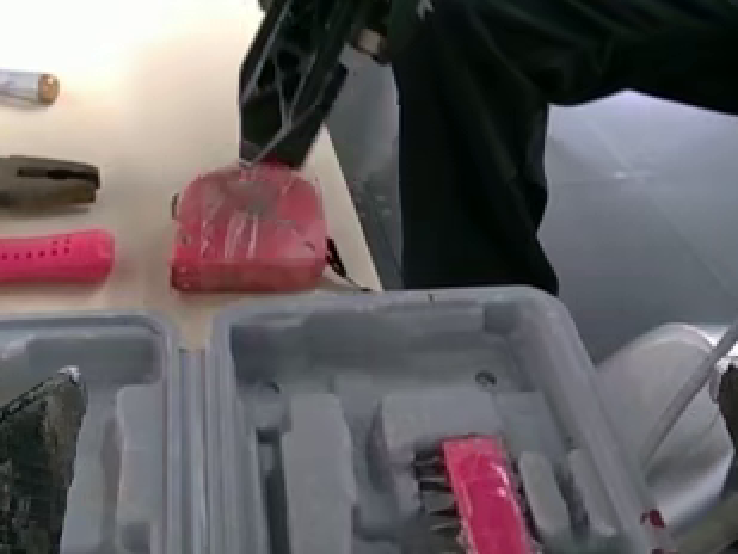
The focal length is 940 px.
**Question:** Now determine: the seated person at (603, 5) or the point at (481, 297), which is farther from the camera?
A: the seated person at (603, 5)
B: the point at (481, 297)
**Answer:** A

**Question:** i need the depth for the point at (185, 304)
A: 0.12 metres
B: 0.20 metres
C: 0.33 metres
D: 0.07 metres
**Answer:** C

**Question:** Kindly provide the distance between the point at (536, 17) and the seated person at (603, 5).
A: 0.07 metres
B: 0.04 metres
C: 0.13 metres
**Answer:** A

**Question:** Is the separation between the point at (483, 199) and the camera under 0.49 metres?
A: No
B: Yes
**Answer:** A

